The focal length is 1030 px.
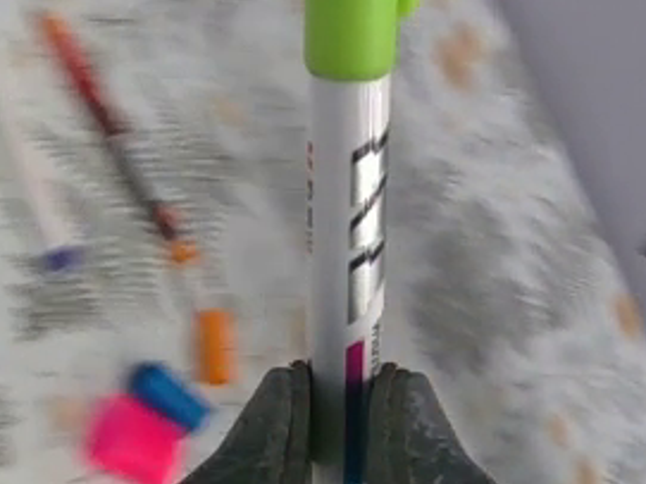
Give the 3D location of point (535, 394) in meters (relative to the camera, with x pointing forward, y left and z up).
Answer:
(0.620, -0.130, -0.093)

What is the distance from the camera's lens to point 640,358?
0.763 meters

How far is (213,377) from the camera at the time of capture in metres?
0.416

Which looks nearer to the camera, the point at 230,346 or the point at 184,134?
the point at 230,346

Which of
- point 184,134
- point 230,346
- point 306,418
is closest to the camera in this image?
point 306,418

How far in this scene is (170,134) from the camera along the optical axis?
17.91 inches

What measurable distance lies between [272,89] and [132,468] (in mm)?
231

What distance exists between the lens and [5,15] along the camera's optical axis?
16.00 inches

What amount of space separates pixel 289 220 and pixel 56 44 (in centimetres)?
13.9

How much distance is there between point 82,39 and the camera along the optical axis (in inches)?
17.04

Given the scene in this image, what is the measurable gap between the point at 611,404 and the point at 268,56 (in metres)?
0.350

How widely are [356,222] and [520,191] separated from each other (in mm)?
596

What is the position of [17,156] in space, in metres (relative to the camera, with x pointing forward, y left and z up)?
(0.382, 0.112, 0.031)

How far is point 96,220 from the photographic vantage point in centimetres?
40.6

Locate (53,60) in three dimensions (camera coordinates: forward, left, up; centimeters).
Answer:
(41.8, 10.8, 7.3)

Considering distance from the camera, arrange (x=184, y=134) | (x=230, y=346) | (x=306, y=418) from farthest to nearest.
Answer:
(x=184, y=134) → (x=230, y=346) → (x=306, y=418)

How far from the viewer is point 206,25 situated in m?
0.501

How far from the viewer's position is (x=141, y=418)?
1.225ft

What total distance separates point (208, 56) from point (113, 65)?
0.211 ft

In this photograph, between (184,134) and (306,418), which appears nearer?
(306,418)

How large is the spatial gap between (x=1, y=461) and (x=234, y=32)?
0.260m

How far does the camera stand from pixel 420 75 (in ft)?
2.139
